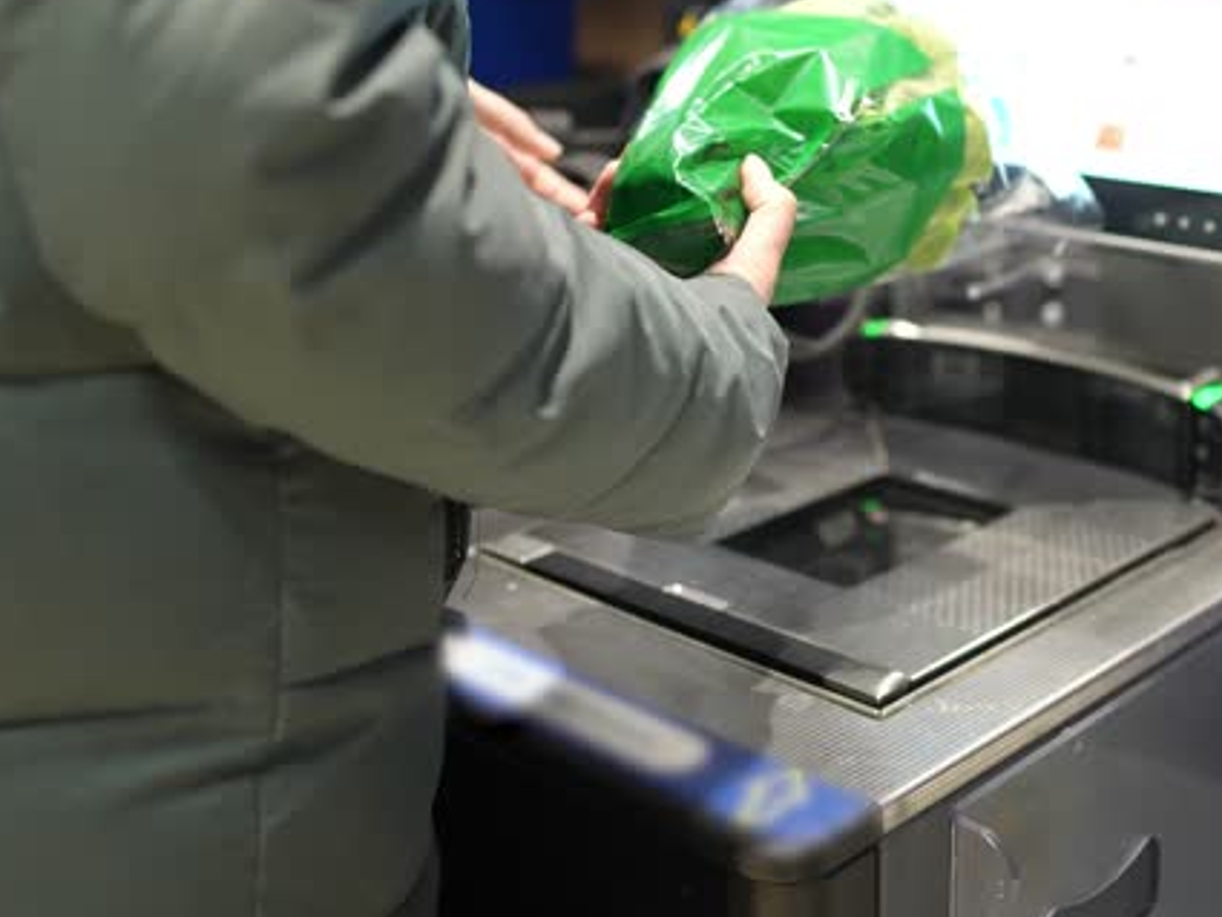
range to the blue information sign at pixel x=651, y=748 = 1.35 m
